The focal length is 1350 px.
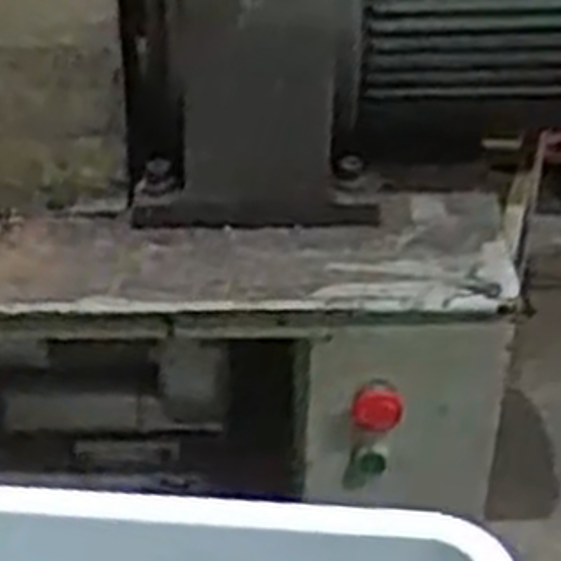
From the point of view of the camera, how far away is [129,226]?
1.123 meters

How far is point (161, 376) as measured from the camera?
1.337 metres

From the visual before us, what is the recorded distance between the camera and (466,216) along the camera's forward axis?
1.120m

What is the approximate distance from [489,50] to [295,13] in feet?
0.511

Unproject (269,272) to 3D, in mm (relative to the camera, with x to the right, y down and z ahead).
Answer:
(-9, -6, 1046)

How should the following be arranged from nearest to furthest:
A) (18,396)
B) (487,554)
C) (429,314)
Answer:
1. (487,554)
2. (429,314)
3. (18,396)

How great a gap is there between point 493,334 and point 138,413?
46.0 centimetres

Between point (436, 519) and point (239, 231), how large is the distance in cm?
52.5

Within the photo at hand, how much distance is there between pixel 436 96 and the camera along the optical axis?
3.640ft

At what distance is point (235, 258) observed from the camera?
108.1 centimetres

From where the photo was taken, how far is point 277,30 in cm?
109.2

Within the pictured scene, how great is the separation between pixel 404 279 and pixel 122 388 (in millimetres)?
421

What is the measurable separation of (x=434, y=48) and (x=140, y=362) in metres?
0.439

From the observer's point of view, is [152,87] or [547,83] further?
[152,87]

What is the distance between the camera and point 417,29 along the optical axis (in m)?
1.072

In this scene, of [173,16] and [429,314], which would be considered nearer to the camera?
[429,314]

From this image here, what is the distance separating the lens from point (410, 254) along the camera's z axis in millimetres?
1095

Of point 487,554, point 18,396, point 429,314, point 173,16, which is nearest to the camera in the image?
point 487,554

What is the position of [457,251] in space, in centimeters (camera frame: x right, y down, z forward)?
(14.0, -2.2, 109.6)

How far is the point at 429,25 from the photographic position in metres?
1.073

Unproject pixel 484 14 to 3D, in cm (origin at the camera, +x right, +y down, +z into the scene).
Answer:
(15.5, -20.2, 107.9)

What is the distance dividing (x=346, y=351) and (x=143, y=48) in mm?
342
